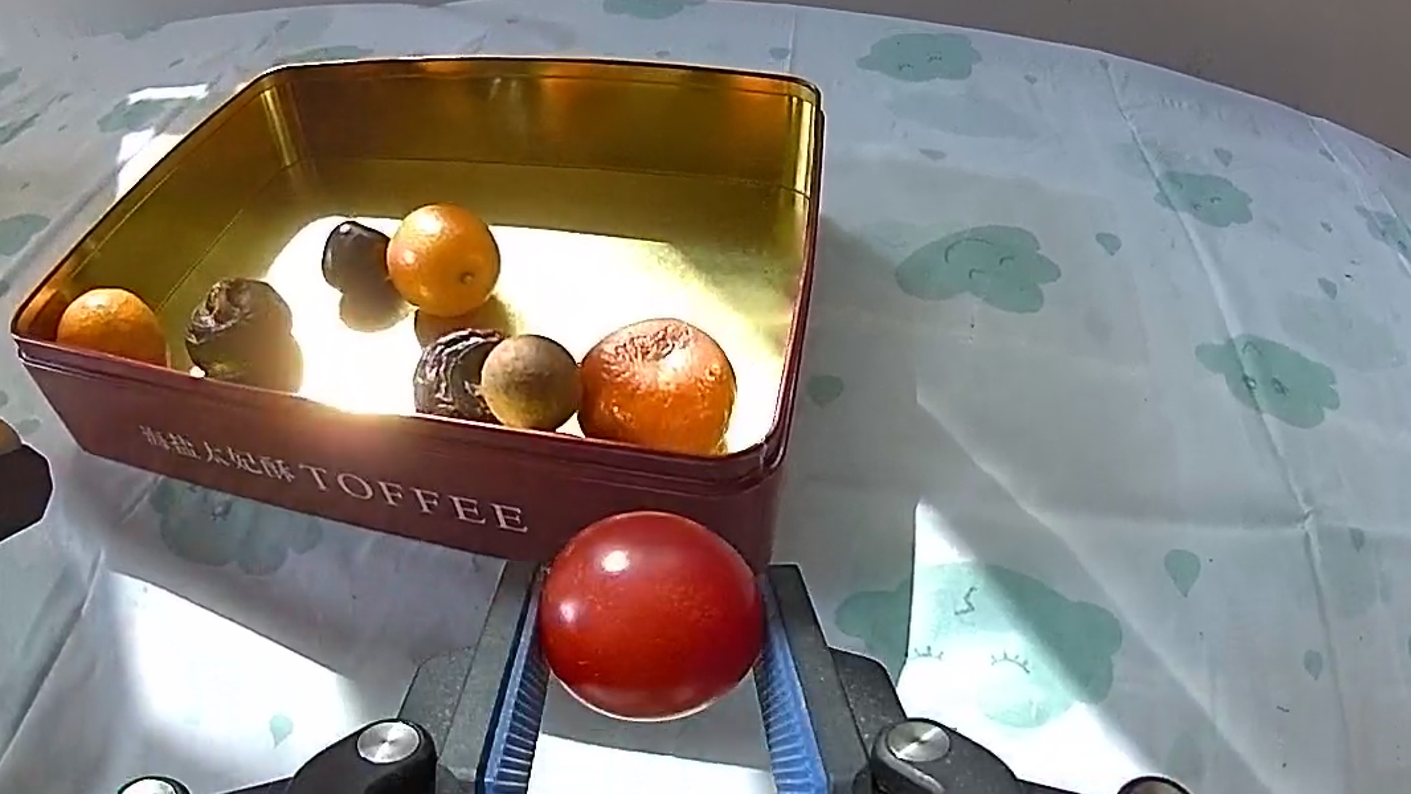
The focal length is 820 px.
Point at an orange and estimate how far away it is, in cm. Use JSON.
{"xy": [444, 254], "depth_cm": 24.2}
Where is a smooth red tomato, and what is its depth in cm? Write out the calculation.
Pixel: (650, 613)
Edge pixels: (572, 539), (724, 692)
Span in pixels = √((724 - 572)² + (692 - 539)²) = 216 px
Real span ≈ 2.9 cm
Distance = focal length × real span / span in pixels = 820 × 2.9 / 216 = 11.0 cm
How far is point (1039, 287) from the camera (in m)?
0.266
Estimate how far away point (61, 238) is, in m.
0.321
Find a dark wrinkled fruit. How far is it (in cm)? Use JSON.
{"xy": [238, 338], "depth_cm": 23.3}
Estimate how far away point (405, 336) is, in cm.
25.8
